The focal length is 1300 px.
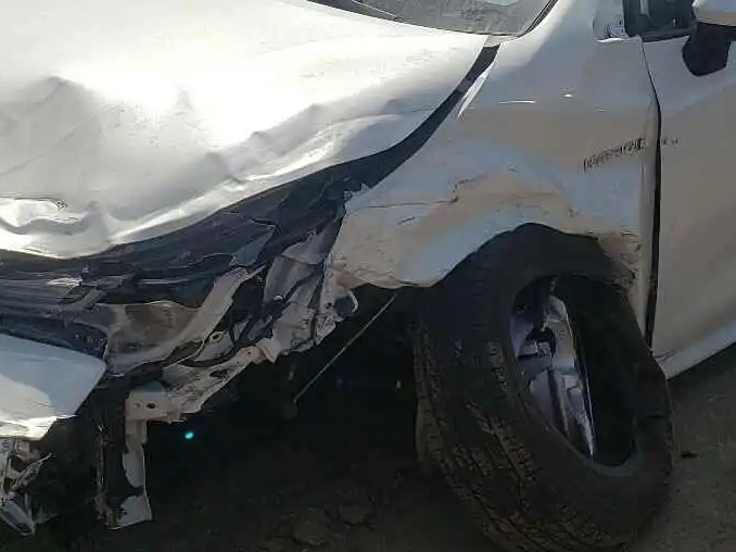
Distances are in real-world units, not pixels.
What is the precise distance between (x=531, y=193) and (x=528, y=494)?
0.61 meters

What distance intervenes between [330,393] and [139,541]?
0.55 metres

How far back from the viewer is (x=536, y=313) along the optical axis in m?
2.82

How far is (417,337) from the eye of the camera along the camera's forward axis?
264 cm

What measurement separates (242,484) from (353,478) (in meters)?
0.26

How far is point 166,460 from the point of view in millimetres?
2854

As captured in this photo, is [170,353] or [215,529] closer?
[170,353]

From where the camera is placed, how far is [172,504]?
3032mm

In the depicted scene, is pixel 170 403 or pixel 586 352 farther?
pixel 586 352

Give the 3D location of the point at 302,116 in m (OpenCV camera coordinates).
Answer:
(-0.12, -0.30, 2.43)

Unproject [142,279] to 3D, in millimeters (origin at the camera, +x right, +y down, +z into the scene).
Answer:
(-389, 5, 2273)

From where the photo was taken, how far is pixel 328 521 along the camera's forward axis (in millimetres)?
3002

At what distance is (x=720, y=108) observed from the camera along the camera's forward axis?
9.94 feet

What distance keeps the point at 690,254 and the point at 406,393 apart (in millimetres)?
807

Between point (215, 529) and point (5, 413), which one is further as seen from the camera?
point (215, 529)

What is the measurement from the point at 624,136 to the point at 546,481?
2.52 feet

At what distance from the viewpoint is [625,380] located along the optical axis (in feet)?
9.72

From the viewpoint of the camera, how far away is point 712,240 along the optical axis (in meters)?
3.17

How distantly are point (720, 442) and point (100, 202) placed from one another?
187 cm

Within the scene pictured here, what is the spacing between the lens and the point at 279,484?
3.12m

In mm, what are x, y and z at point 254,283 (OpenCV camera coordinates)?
(-205, 11, 2376)
